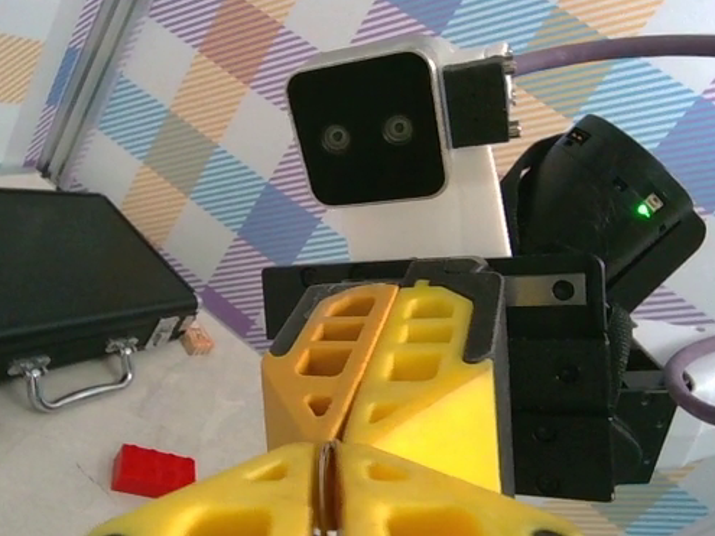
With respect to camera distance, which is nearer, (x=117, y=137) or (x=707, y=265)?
(x=707, y=265)

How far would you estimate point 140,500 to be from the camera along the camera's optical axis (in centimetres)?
43.9

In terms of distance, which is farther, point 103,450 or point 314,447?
point 103,450

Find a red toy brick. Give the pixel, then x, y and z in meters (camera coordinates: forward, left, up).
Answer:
[152,468], at (0.445, 0.164, -0.161)

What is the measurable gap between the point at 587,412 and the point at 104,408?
17.57 inches

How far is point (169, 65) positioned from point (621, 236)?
0.689 m

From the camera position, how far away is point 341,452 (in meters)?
0.086

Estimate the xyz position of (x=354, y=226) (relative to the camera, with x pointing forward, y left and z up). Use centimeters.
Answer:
(18.5, 0.1, 1.4)

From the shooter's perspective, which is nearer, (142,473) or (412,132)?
(412,132)

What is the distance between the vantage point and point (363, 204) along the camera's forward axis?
0.175m

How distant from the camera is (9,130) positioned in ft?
2.345

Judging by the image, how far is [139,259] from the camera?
59.6cm

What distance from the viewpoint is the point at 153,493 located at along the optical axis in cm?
44.4

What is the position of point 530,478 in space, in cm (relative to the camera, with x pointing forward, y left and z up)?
(16.5, -4.9, -6.0)

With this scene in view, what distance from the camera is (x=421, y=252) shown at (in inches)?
7.18

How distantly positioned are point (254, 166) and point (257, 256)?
121mm

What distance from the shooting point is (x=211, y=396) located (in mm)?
587

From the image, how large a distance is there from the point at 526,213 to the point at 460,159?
0.076m
